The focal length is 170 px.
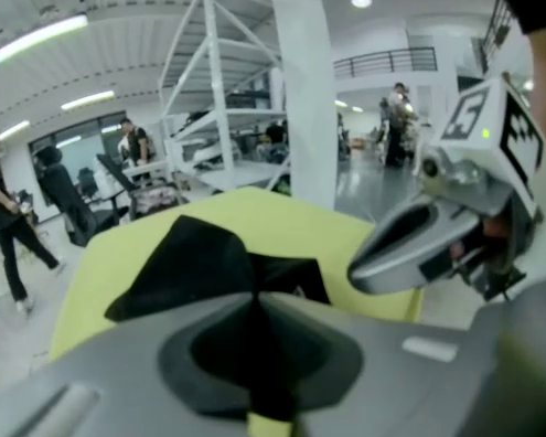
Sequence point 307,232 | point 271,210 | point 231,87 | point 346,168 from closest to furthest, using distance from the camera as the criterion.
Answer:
point 307,232 < point 271,210 < point 231,87 < point 346,168

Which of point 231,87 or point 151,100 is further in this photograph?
point 151,100

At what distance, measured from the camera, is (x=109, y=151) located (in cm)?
355.6

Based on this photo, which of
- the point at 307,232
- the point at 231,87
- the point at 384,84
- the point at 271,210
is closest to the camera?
the point at 307,232

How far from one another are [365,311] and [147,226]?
1.807 ft

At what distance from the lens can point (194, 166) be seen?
1.328 meters

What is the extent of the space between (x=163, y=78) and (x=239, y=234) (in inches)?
95.99

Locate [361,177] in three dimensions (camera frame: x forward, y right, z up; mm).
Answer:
(2219, 1262, 575)

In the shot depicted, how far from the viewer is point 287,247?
32.6 centimetres

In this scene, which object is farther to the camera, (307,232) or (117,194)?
(117,194)

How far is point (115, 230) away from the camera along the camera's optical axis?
39.3 cm

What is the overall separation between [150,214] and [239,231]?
112.2 cm

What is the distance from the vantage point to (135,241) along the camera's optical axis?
0.347m

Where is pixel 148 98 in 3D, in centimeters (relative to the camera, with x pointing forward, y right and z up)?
(352.2, -371.5, 367.9)

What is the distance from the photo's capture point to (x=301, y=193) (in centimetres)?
114.1

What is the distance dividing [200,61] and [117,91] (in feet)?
14.919

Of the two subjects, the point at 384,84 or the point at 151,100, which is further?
the point at 384,84

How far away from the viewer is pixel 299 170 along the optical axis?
3.534 feet

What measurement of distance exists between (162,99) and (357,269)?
303.4 centimetres

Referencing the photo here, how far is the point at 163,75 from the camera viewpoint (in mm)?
1348

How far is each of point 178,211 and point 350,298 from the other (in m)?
0.525

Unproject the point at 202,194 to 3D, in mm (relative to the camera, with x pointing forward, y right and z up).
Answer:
(2446, -1106, 372)

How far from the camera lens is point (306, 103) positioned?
84.3 centimetres
